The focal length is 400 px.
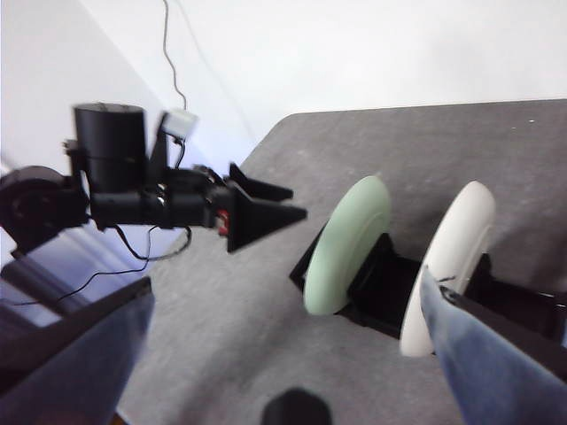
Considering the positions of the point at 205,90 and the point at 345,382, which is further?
the point at 205,90

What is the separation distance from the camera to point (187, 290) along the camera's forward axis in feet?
2.64

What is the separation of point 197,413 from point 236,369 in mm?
558

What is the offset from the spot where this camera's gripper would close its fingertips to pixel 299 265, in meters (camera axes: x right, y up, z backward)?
(0.013, -0.054, -0.454)

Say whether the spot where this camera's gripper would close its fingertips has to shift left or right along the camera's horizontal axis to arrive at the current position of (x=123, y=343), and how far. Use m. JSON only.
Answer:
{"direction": "left", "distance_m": 0.036}

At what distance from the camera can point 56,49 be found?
123.0 cm

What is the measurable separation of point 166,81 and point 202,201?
43.98 inches

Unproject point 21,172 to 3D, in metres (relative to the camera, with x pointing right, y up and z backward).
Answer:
(-0.235, 0.034, -0.350)

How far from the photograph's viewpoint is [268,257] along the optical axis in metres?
0.76

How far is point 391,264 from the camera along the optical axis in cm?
58.4

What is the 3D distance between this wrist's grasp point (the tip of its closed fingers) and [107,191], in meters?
0.28

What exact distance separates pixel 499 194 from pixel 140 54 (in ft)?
3.81

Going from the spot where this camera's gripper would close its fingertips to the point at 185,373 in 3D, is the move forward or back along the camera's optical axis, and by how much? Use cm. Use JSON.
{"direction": "back", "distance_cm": 5.3}

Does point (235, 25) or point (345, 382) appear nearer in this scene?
point (345, 382)

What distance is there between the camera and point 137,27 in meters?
1.19

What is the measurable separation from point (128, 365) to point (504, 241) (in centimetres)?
57.4

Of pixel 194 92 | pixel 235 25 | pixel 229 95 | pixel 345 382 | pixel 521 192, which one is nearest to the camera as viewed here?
pixel 345 382

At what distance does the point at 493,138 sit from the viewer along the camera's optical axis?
67.6cm

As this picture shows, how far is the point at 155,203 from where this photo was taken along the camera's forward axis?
0.36 m

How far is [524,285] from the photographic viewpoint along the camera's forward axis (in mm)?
487

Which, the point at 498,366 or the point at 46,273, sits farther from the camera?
the point at 46,273

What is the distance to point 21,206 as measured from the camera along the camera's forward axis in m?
0.34

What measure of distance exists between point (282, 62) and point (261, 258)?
501 millimetres

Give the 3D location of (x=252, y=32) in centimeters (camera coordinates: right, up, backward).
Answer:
(-8.9, 42.3, -94.6)

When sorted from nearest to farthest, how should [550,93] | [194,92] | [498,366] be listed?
[498,366]
[550,93]
[194,92]

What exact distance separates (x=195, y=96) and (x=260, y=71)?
0.35 metres

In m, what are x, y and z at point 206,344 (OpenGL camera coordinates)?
(-0.020, -0.031, -0.094)
